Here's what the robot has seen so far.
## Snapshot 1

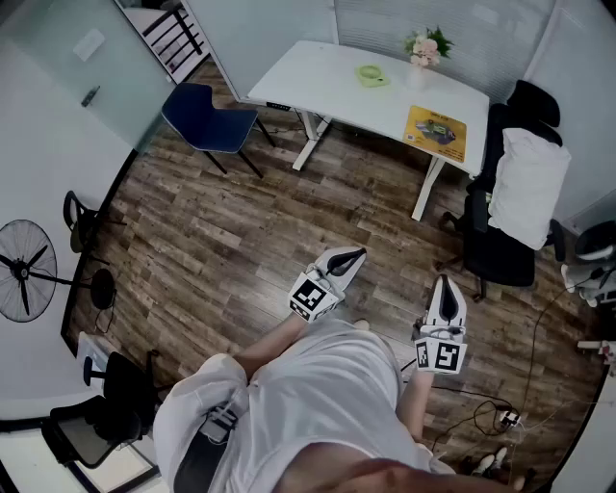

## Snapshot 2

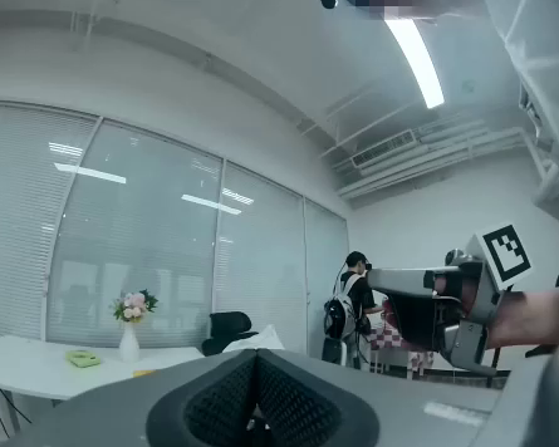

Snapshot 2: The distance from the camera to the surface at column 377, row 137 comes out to 9.5 feet.
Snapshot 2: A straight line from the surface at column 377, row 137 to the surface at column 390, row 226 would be 4.7 feet long.
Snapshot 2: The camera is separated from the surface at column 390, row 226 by 9.1 feet.
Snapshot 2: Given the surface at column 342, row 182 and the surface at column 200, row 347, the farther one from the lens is the surface at column 342, row 182.
